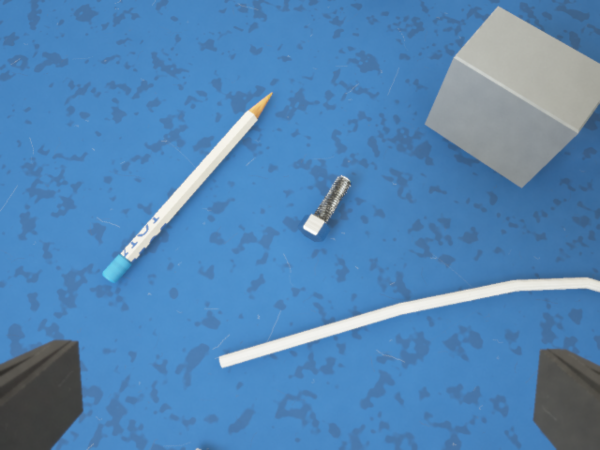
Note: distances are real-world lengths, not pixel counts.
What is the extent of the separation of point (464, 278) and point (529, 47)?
0.11m

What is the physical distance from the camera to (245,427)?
20.4 cm

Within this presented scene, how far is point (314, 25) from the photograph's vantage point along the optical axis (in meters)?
0.28

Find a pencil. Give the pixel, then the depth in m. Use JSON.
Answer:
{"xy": [183, 194], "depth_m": 0.234}

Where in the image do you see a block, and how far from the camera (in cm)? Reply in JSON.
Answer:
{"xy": [515, 97], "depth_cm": 19.7}

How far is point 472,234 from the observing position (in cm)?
23.2

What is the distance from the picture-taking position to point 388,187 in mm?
242

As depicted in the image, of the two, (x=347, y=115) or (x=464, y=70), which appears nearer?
(x=464, y=70)

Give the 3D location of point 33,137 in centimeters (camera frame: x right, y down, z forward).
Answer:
(-14.2, -4.7, 25.4)

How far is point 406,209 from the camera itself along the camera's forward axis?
0.24 metres

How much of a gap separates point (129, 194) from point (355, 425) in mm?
154

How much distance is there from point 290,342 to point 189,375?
47 mm

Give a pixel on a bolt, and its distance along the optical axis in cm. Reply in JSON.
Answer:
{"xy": [324, 211], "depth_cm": 22.7}

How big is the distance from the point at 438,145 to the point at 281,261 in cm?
10.2

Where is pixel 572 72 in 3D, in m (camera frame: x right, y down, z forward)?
(0.114, -0.064, 0.199)

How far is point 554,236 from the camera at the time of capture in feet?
0.76

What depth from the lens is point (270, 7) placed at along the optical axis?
0.926 feet

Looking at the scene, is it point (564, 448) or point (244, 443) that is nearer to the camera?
point (564, 448)

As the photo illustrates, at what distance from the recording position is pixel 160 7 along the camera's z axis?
283mm
